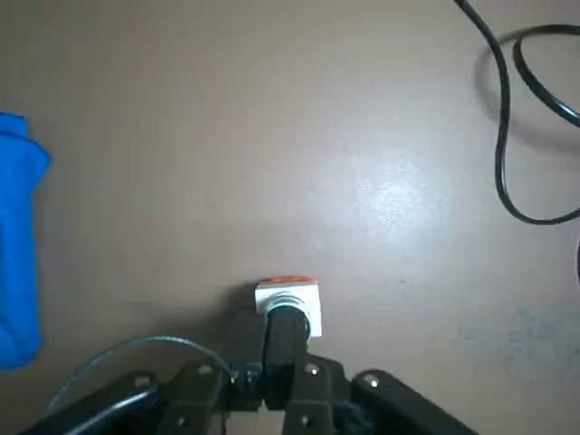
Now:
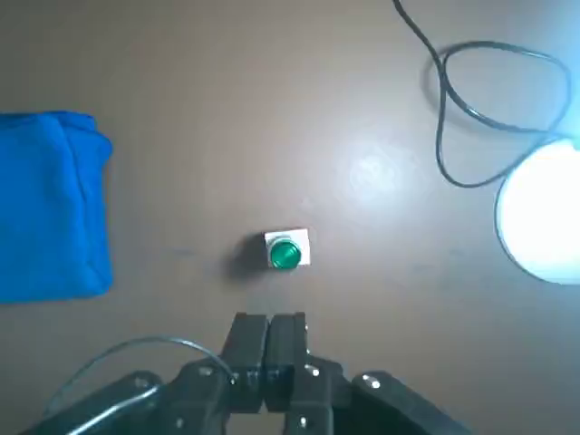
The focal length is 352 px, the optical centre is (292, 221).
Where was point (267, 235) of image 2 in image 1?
[260, 291]
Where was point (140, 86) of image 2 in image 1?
[91, 80]
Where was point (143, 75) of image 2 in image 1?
[95, 65]
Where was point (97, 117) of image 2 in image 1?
[30, 120]
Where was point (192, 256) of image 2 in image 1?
[154, 312]
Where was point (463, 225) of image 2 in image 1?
[533, 276]
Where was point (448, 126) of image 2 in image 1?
[511, 139]
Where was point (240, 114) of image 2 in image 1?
[225, 119]
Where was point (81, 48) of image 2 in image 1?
[10, 26]
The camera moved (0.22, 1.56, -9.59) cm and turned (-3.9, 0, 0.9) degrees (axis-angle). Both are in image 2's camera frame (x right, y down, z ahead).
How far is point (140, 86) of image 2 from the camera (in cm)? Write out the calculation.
Match in image 1: (91, 80)
Lens distortion: small
Without the rotation = (91, 80) rotated by (3.9, 0, -0.9) degrees = (82, 55)
Parallax in x = 82 − 140 = -58 px
Pixels from centre = 82 − 292 = -210 px
Depth = (focal length × move right − pixels from centre × move ahead) / parallax = (352 × 0.22 − (-210) × (-9.59)) / (-58) = (77.44 − 2013.9) / (-58) = -1936.46 / (-58) = 33.4 cm
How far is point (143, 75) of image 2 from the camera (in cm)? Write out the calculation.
Match in image 1: (95, 65)
Lens distortion: small
Without the rotation = (95, 65) rotated by (3.9, 0, -0.9) degrees = (86, 39)
Parallax in x = 86 − 143 = -57 px
Pixels from centre = 86 − 292 = -206 px
Depth = (focal length × move right − pixels from centre × move ahead) / parallax = (352 × 0.22 − (-206) × (-9.59)) / (-57) = (77.44 − 1975.54) / (-57) = -1898.1 / (-57) = 33.3 cm
